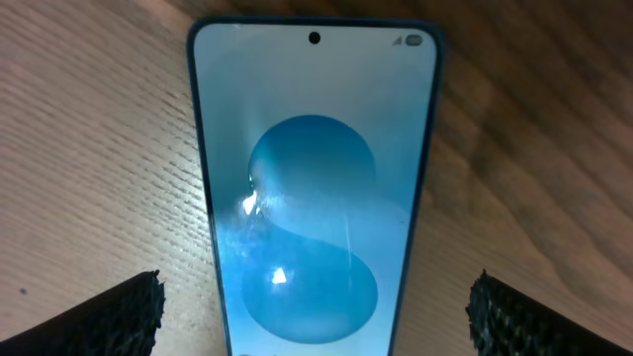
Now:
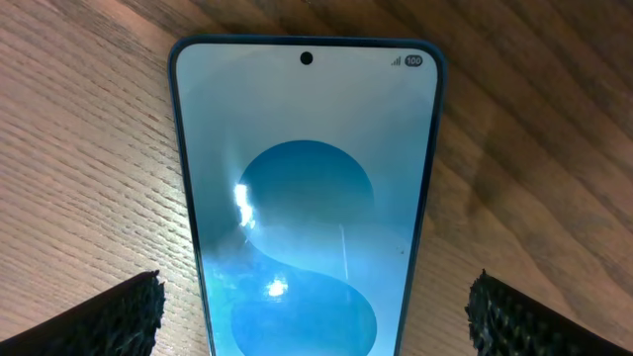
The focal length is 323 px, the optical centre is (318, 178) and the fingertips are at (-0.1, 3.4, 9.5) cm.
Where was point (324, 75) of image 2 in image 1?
[331, 54]
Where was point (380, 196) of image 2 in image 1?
[382, 169]
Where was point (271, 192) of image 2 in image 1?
[282, 164]
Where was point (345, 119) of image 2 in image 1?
[350, 95]
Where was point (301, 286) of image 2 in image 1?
[308, 256]
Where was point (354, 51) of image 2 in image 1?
[359, 31]
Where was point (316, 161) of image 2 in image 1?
[323, 135]
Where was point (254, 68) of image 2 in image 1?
[266, 47]
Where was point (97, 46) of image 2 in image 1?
[120, 27]
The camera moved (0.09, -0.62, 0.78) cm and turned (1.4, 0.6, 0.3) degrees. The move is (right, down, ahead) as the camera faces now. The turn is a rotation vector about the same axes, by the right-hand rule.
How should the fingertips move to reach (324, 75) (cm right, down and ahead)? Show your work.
Match in image 1: (331, 54)
Lens distortion: small
Corrected for the turn = (331, 54) rotated by (-1.4, -0.6, -0.3) degrees = (327, 63)
Shift in y = 63 - 75 = -12 px
Pixels from centre = 63 - 178 = -115 px
Depth = (focal length × move down - pixels from centre × move ahead) / shift = (323 × (-0.62) - (-115) × 0.78) / (-12) = (-200.26 - (-89.7)) / (-12) = -110.56 / (-12) = 9.2 cm
Right of the camera = (x - centre x) × depth / focal length = (324 - 318) × 9.2 / 323 = 0.2 cm
Down from the camera = (y - centre y) × depth / focal length = (75 - 178) × 9.2 / 323 = -2.9 cm
From the fingertips = (right, down, depth) - fingertips = (0.2, -2.9, 9.2) - (-0.1, 3.4, 9.5) = (0.3, -6.3, -0.3) cm
If I closed now, would that point be between the fingertips? no
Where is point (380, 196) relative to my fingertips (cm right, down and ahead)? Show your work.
Match in image 1: (382, 169)
Lens distortion: small
Corrected for the turn = (382, 169) rotated by (-1.4, -0.6, -0.3) degrees = (378, 177)
Shift in y = 177 - 196 = -19 px
Pixels from centre = 177 - 178 = -1 px
Depth = (focal length × move down - pixels from centre × move ahead) / shift = (323 × (-0.62) - (-1) × 0.78) / (-19) = (-200.26 - (-0.78)) / (-19) = -199.48 / (-19) = 10.5 cm
Right of the camera = (x - centre x) × depth / focal length = (380 - 318) × 10.5 / 323 = 2.0 cm
Down from the camera = (y - centre y) × depth / focal length = (196 - 178) × 10.5 / 323 = 0.6 cm
From the fingertips = (right, down, depth) - fingertips = (2.0, 0.6, 10.5) - (-0.1, 3.4, 9.5) = (2.1, -2.8, 1.0) cm
If I closed now, would that point be between the fingertips? no
